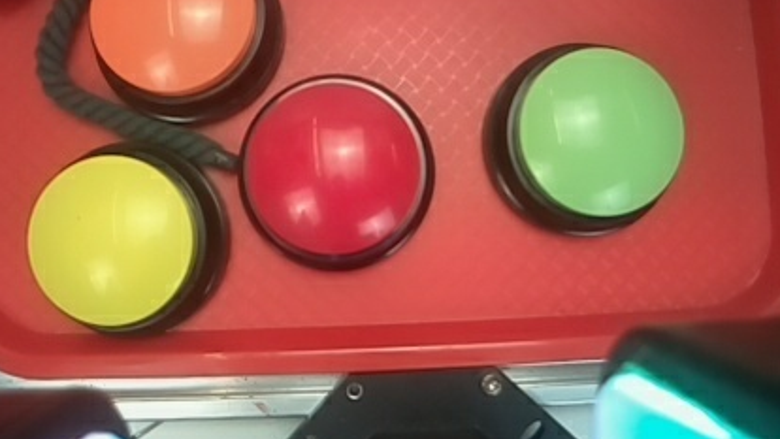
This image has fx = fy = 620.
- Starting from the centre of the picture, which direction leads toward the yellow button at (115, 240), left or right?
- Left.
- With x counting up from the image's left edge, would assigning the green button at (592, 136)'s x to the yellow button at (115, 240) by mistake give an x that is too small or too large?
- Too large.
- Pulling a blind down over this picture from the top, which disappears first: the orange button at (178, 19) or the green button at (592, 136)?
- The orange button.
